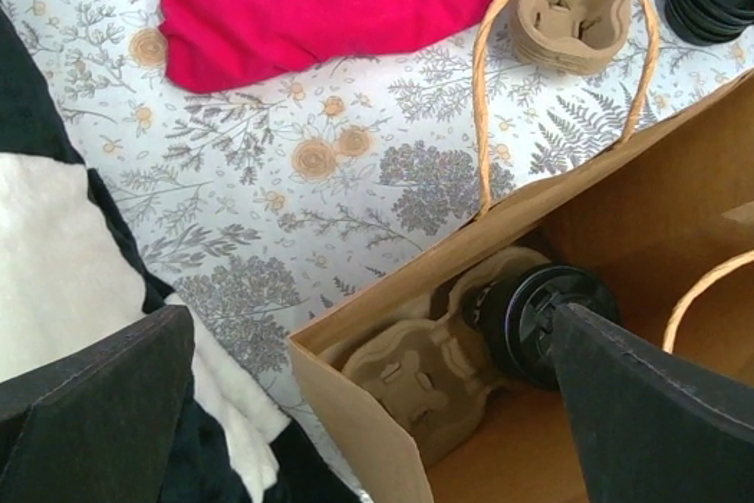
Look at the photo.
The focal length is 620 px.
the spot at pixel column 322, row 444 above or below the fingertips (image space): below
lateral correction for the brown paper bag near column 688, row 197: right 17.3 centimetres
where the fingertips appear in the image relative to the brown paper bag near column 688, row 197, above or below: below
